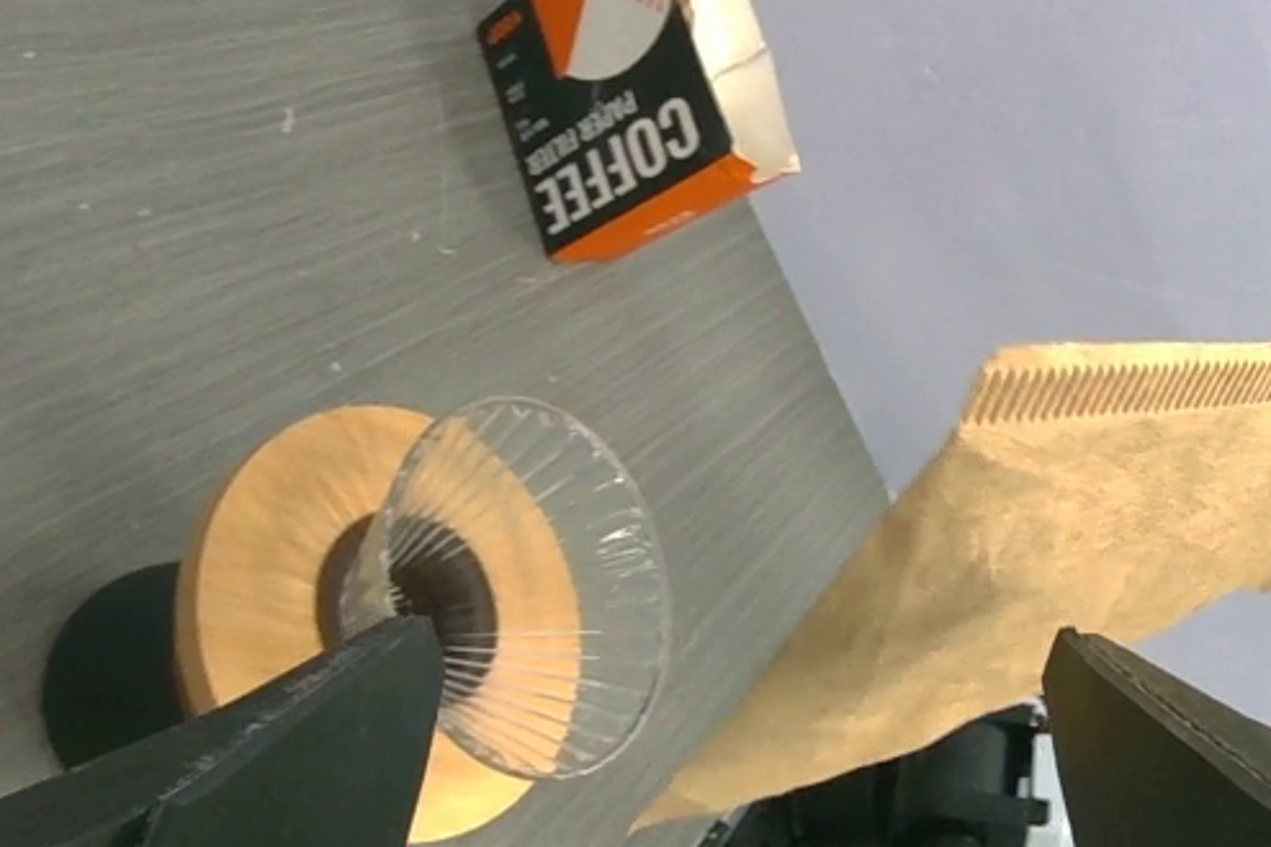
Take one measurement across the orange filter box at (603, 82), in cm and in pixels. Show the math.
True size ≈ 14.1 cm
Endpoints: (504, 117), (757, 29)
Size in pixels = √((757 - 504)² + (117 - 29)²) = 268 px
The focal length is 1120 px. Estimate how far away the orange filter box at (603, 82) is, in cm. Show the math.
Depth = focal length × true size / size in pixels = 1120 × 14.1 / 268 = 58.9 cm
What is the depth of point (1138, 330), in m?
0.744
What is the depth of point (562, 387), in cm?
57.7
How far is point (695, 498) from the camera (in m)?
0.641
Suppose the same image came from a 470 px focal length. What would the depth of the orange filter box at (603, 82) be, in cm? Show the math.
Depth = focal length × true size / size in pixels = 470 × 14.1 / 268 = 24.7 cm
